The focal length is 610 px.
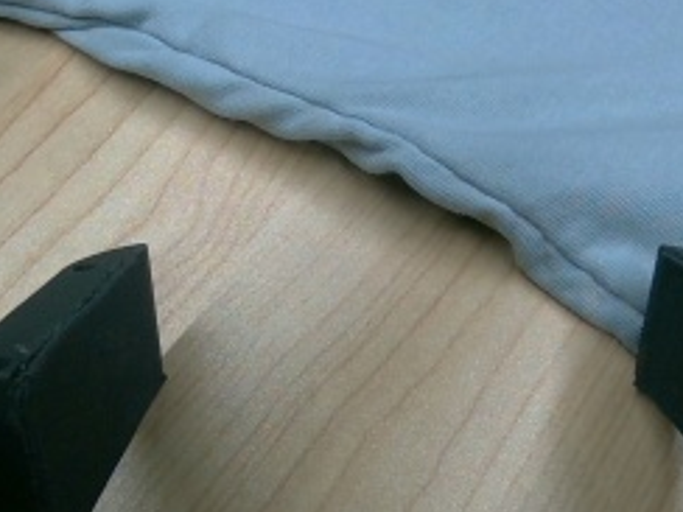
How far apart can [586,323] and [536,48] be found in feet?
0.21

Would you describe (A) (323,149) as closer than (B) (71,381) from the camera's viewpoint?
No

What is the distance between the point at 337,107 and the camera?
0.396 ft

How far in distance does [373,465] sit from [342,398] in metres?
0.01

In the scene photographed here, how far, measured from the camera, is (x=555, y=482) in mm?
94

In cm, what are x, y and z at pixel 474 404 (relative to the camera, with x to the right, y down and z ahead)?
(2.2, 2.5, 10.0)

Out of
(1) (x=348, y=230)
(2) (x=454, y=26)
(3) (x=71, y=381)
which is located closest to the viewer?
(3) (x=71, y=381)

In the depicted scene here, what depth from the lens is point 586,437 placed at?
0.10 metres

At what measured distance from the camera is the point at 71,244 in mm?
113

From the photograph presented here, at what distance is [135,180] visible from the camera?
120 millimetres

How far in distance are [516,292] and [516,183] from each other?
0.02 meters

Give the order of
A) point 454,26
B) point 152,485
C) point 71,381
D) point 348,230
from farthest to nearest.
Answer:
point 454,26 → point 348,230 → point 152,485 → point 71,381

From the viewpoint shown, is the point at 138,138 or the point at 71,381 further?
the point at 138,138

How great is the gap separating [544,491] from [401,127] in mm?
69

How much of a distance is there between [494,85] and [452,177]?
0.03 meters

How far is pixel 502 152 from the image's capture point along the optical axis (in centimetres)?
11.6

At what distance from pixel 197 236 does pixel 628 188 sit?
8.1cm

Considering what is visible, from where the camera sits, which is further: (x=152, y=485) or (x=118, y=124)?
(x=118, y=124)

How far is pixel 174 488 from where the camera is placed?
0.09 metres

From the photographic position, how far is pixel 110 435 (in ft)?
0.25

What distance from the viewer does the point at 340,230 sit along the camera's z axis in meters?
0.12

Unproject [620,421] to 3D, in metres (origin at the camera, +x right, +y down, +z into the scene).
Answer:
(0.046, 0.027, 0.099)

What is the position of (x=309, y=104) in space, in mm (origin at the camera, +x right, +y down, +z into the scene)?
(-6, -30, 120)
